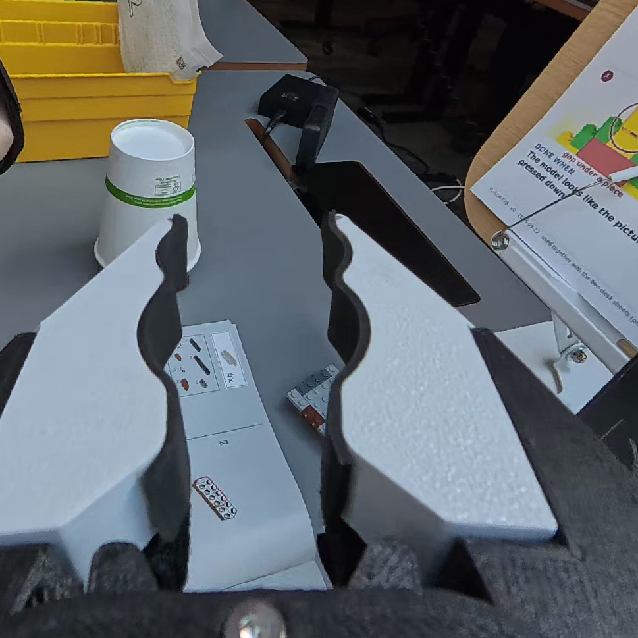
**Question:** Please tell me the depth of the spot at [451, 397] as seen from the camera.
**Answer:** I'd estimate 8.5 centimeters.

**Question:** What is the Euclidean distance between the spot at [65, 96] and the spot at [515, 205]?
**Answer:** I get 41.8 centimeters.

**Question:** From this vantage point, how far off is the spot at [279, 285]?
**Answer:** I'd estimate 48.3 centimeters.

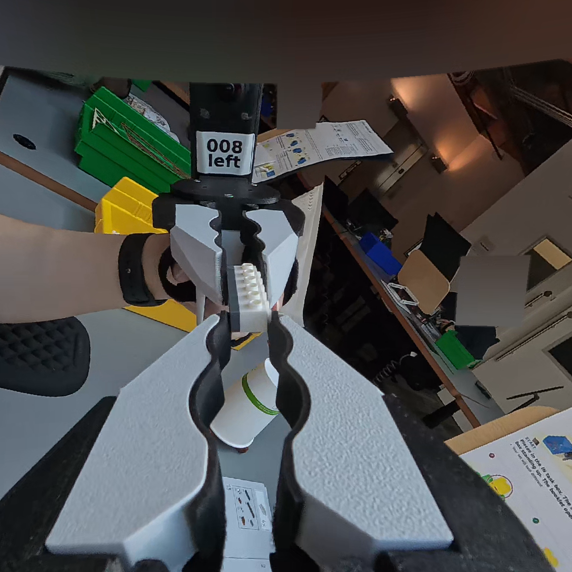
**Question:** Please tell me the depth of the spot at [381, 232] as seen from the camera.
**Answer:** I'd estimate 318.4 centimeters.

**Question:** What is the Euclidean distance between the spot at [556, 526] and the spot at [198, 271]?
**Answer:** I get 53.2 centimeters.

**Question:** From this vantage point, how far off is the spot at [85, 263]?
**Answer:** I'd estimate 33.7 centimeters.

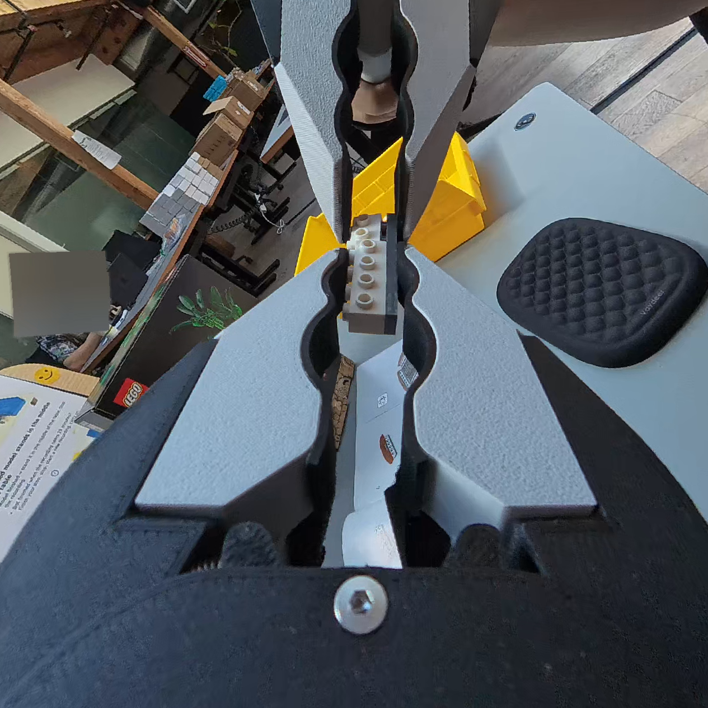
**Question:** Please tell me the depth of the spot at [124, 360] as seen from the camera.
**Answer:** I'd estimate 43.5 centimeters.

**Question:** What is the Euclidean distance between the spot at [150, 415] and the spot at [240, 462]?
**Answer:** I get 2.0 centimeters.

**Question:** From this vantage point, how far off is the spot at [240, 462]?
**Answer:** I'd estimate 7.4 centimeters.

